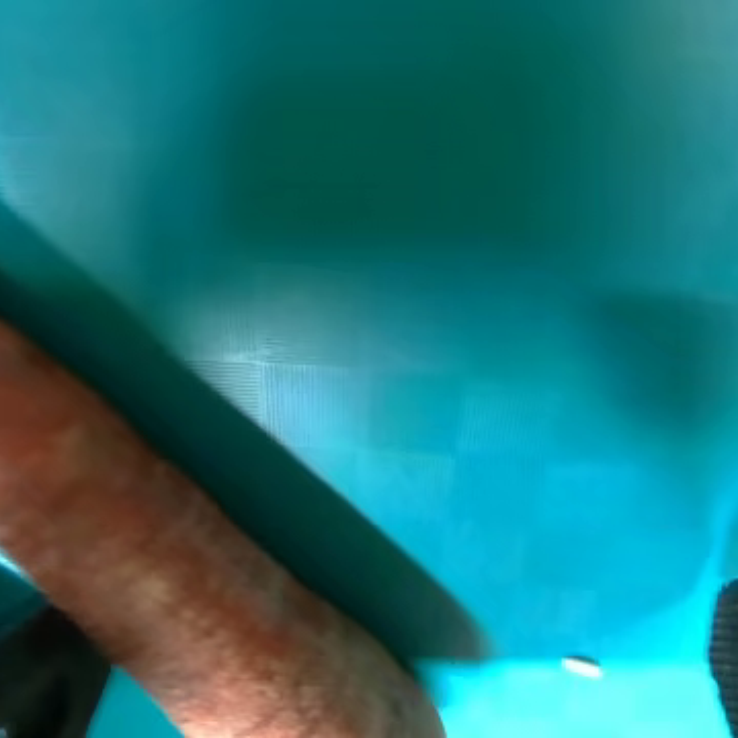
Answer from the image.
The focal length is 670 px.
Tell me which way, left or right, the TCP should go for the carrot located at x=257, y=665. left
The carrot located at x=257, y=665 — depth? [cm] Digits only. 8.0
